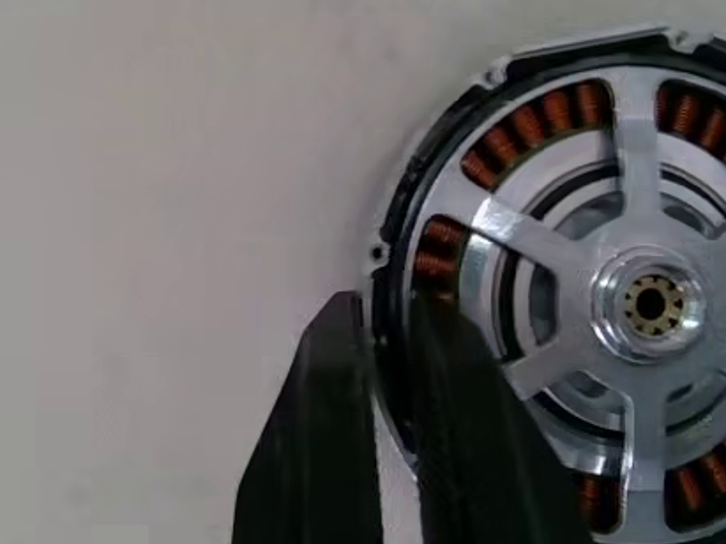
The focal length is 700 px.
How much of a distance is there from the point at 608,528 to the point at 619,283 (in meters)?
0.04

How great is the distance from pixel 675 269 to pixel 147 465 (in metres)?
0.10

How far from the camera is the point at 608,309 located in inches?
3.96

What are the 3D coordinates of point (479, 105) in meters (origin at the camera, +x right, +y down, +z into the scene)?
(0.018, -0.026, 0.108)

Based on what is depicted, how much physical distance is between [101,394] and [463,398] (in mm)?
82

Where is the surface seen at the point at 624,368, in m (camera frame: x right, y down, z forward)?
(0.036, 0.013, 0.101)

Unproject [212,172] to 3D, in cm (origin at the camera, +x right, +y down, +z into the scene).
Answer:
(-2.9, -2.0, 13.3)

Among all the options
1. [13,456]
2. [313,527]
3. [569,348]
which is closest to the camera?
[313,527]

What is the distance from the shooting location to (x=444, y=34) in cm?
13.9

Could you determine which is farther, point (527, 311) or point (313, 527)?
point (527, 311)

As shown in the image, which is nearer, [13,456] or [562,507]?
[562,507]

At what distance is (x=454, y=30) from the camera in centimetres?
13.9

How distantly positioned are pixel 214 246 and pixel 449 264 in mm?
51

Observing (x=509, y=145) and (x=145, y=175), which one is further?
(x=145, y=175)

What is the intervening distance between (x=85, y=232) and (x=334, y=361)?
7.2 centimetres

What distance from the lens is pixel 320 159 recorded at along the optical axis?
135mm

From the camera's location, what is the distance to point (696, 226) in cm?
10.4

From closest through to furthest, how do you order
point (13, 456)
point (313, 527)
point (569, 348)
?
1. point (313, 527)
2. point (569, 348)
3. point (13, 456)

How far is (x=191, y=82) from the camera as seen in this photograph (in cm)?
13.3

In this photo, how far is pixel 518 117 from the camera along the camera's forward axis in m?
0.10

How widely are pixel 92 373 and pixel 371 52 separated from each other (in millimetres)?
83

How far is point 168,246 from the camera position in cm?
13.3

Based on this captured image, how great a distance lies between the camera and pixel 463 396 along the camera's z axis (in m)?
0.08
